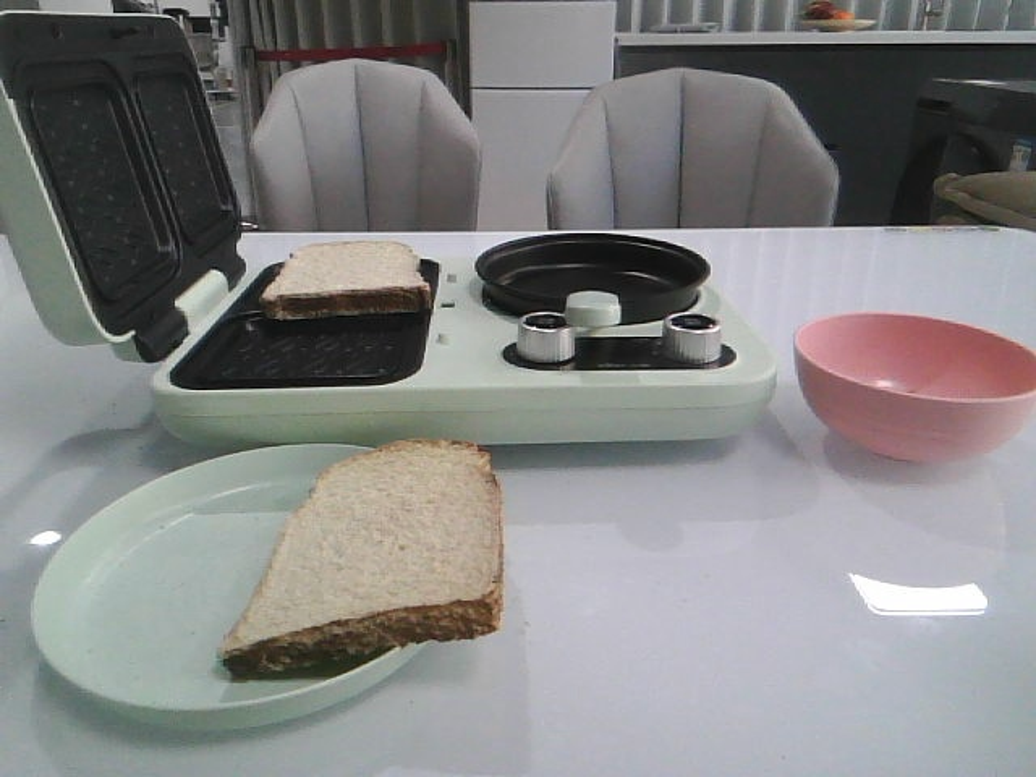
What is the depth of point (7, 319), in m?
0.706
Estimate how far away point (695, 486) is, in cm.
44.6
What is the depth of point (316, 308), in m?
0.519
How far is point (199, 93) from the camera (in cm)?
59.7
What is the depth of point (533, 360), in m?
0.448
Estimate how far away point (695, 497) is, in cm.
43.5
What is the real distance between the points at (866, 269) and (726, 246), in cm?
15.4
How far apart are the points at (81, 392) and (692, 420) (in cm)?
42.6
